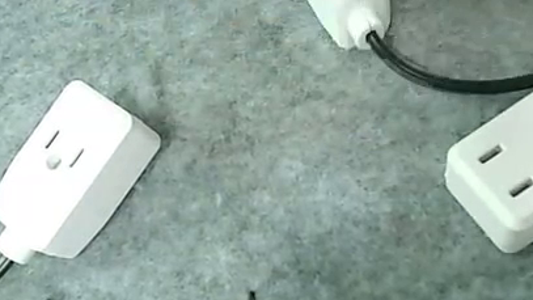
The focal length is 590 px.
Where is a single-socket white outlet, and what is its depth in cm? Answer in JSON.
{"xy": [76, 169], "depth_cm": 16.0}
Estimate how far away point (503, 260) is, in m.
0.14
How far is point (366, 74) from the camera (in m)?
0.17
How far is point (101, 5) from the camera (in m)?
0.20
